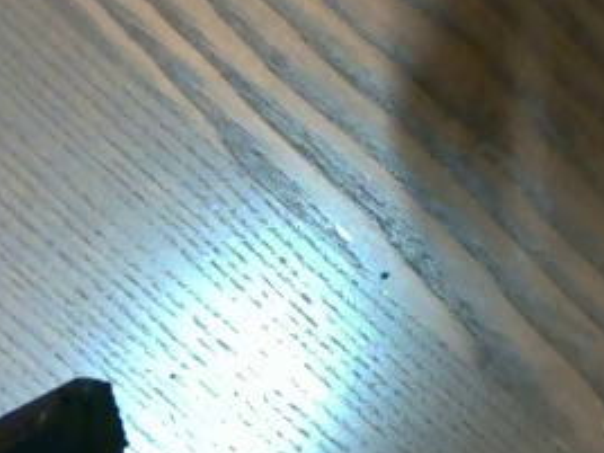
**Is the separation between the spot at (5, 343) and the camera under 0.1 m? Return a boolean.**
false

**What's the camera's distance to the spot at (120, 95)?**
About 0.185 m.

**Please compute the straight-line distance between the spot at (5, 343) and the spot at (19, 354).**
Close to 0.004 m.

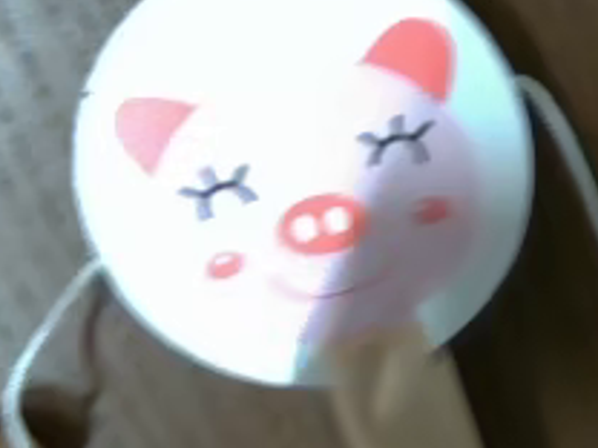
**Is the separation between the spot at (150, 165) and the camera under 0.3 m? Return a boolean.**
true

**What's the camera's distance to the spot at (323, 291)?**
About 0.112 m.

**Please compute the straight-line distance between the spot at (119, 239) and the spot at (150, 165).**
Close to 0.010 m.

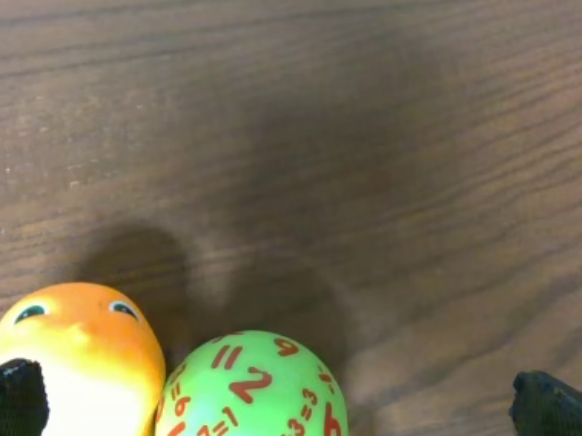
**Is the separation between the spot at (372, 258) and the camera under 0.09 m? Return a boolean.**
false

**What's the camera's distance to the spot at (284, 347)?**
About 0.166 m.

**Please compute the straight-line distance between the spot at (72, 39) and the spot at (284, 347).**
Close to 0.191 m.

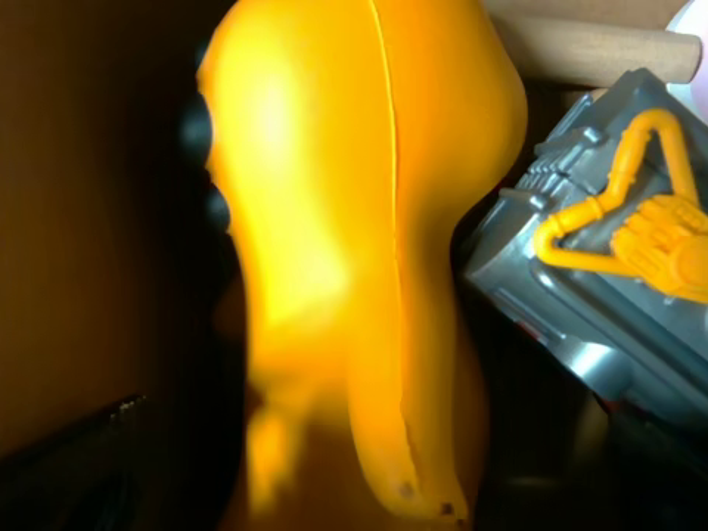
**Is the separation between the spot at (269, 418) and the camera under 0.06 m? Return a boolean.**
false

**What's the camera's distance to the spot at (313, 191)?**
About 0.086 m.

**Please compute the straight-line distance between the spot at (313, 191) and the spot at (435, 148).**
Close to 0.023 m.

